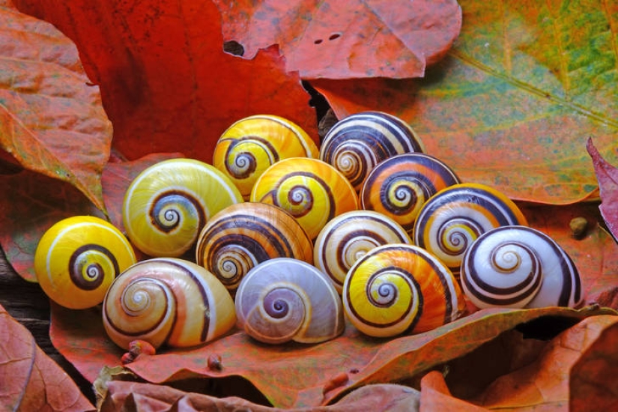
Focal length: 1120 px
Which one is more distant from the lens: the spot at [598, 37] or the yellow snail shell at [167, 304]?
It would be the spot at [598, 37].

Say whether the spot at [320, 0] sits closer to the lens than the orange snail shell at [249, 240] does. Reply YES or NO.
NO.

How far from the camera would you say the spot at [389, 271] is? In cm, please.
Depth: 21.1 cm.

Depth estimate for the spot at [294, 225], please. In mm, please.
I'd estimate 225 mm.

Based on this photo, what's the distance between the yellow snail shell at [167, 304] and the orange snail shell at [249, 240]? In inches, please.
About 0.8 in, straight-line.

